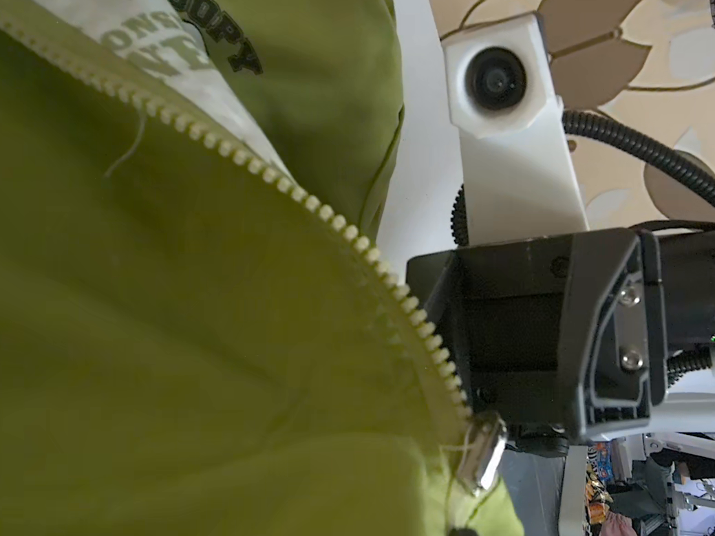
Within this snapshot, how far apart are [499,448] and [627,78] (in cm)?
62.7

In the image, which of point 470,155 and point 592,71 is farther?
point 592,71

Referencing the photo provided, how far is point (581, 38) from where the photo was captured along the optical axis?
1.905 feet

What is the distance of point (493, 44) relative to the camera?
178mm

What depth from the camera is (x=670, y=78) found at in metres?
0.54

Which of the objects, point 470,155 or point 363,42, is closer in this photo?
point 470,155

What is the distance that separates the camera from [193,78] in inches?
5.57

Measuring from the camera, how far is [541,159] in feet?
0.53

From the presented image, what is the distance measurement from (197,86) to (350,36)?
13.7cm

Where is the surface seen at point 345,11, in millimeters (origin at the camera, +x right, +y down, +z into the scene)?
(-3, -125, 253)

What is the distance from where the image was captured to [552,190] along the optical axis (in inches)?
6.47

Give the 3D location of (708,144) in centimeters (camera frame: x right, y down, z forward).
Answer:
(46.5, -15.4, 54.4)

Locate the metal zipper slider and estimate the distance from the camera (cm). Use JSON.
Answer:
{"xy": [485, 460], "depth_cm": 10.5}

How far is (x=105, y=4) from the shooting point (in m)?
0.14

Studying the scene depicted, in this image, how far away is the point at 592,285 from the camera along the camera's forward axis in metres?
0.12

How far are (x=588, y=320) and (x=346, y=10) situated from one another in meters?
0.21

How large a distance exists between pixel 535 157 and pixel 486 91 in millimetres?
29
